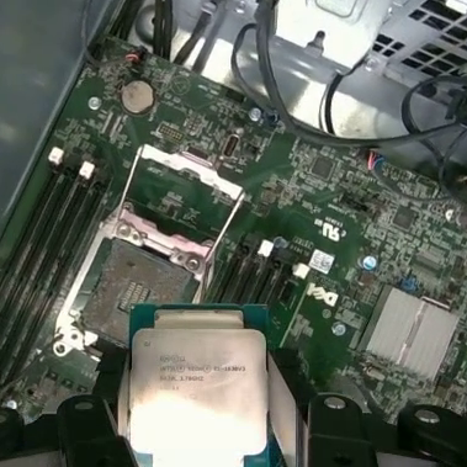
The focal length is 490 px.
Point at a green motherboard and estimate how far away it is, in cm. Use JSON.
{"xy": [365, 253], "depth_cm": 29.8}
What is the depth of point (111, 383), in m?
0.127
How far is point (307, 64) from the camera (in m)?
0.321
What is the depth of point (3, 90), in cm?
22.0
